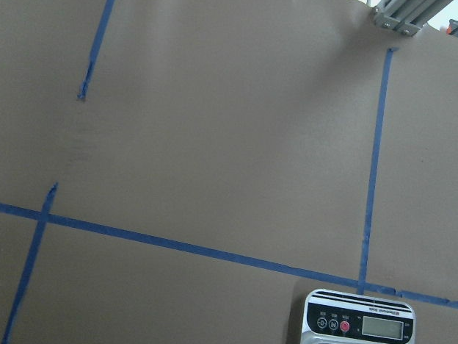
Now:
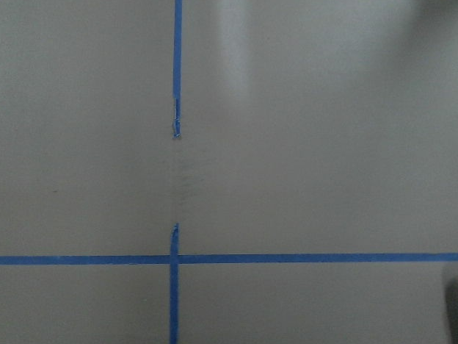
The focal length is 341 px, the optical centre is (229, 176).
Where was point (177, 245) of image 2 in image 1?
[50, 204]
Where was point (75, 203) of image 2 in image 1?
out of view
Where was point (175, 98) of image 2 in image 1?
[90, 61]
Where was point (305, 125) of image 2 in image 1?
[210, 121]
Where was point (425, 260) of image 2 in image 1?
[282, 272]
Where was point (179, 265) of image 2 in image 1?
[47, 224]
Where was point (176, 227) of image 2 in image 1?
[55, 186]
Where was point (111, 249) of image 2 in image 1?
out of view
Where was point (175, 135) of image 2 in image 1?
[80, 96]
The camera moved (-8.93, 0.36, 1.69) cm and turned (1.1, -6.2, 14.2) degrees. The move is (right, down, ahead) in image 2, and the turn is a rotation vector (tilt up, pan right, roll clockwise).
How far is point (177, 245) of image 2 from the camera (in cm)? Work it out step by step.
In image 1: (50, 204)
Lens distortion: small
With the camera's turn undone = (50, 204) rotated by (-1.1, 6.2, -14.2) degrees = (106, 246)
Parallax in x = 106 - 177 = -71 px
Pixels from centre = 106 - 229 = -123 px
Depth = (focal length * move right - pixels from centre * move ahead) / parallax = (341 * (-8.93) - (-123) * 1.69) / (-71) = (-3045.13 - (-207.87)) / (-71) = -2837.26 / (-71) = 40.0 cm
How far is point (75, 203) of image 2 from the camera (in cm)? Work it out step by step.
In image 1: out of view, so can't triangulate
Estimated depth ~ 41.0 cm
